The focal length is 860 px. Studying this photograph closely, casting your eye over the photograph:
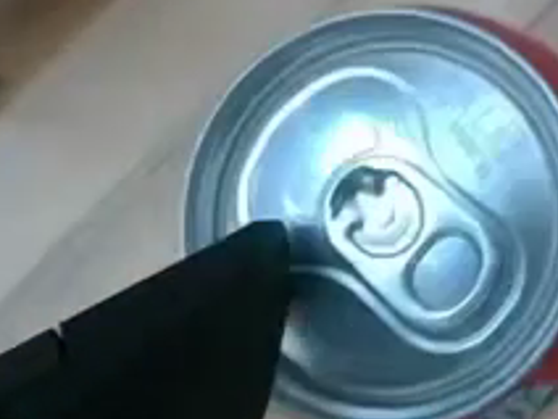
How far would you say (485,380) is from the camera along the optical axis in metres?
0.102

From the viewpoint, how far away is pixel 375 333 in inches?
4.29

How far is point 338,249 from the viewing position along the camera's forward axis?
0.111 m

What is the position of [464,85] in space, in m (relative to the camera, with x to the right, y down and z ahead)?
(0.023, -0.016, 0.105)

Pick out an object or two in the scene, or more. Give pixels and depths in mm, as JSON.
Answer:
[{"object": "red can", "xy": [388, 196], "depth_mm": 108}]

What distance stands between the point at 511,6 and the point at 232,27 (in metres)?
0.078

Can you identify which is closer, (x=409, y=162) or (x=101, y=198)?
(x=409, y=162)

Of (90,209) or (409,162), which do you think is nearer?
(409,162)

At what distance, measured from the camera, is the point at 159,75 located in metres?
0.249

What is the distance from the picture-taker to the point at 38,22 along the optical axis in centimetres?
26.3

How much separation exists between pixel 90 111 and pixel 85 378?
18.9cm

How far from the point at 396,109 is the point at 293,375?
3.6 cm

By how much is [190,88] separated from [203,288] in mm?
161

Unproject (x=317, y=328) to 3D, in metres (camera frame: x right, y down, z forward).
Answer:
(0.005, 0.015, 0.112)

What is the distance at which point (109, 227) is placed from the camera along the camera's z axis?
24.9 centimetres

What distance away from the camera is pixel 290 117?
0.381ft

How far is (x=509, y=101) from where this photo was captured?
10.3 centimetres
